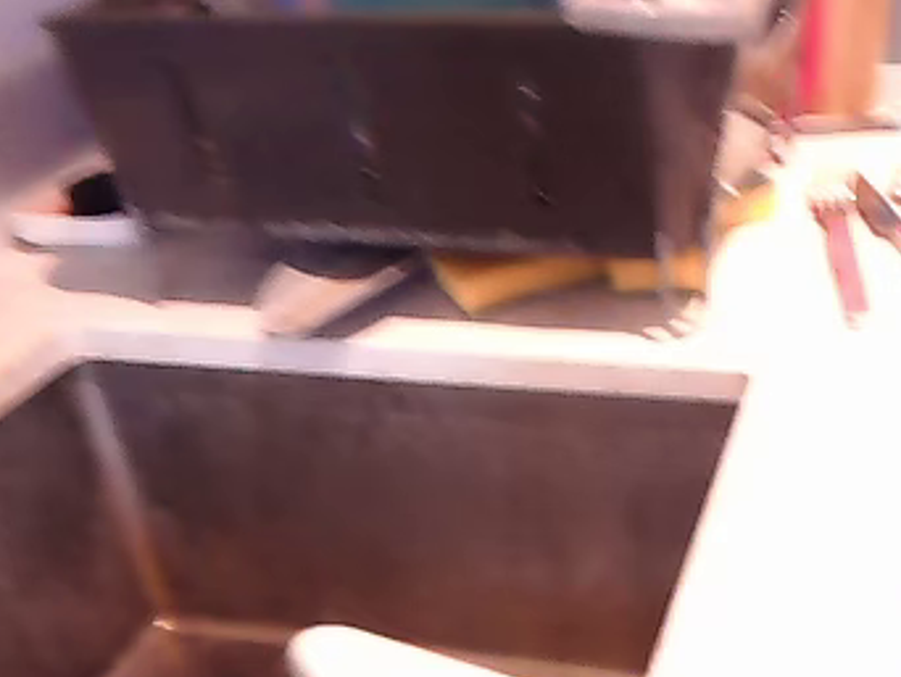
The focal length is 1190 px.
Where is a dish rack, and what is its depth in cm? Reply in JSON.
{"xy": [404, 104], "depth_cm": 54.4}
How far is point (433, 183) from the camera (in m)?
0.569
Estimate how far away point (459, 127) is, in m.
0.544
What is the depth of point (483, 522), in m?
0.635
